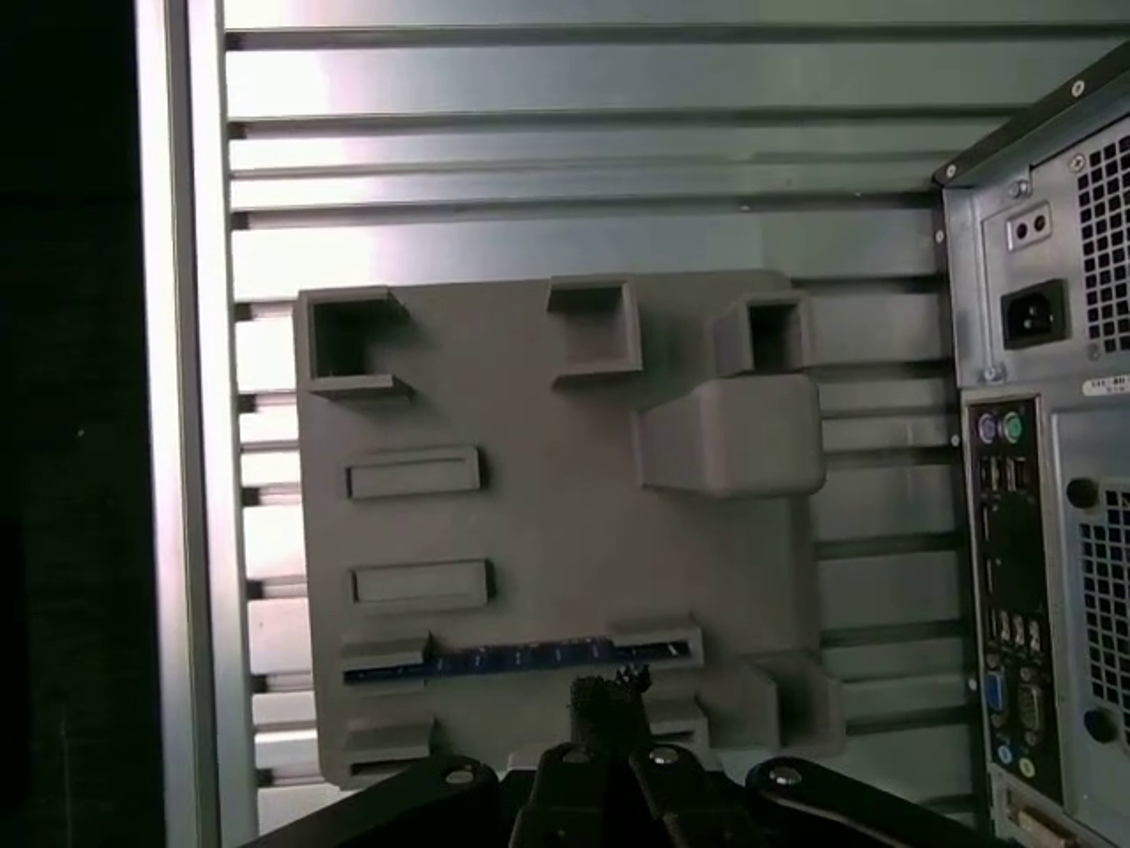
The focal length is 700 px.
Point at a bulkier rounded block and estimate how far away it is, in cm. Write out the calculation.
Location: (728, 433)
Endpoints: (725, 379), (731, 497)
Size in the image = √((731 − 725)² + (497 − 379)²) = 118 px
True size ≈ 2.8 cm
Depth = focal length × true size / size in the image = 700 × 2.8 / 118 = 16.6 cm
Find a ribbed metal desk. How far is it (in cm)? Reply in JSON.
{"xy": [532, 158], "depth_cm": 30.9}
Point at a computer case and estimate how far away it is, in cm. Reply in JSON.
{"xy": [1042, 440], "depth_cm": 26.1}
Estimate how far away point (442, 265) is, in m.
0.304
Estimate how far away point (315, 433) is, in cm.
29.3
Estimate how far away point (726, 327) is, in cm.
28.4
